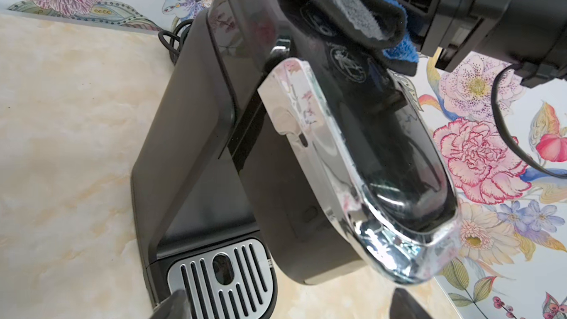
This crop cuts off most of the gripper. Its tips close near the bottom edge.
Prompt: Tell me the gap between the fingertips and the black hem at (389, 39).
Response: about 134mm

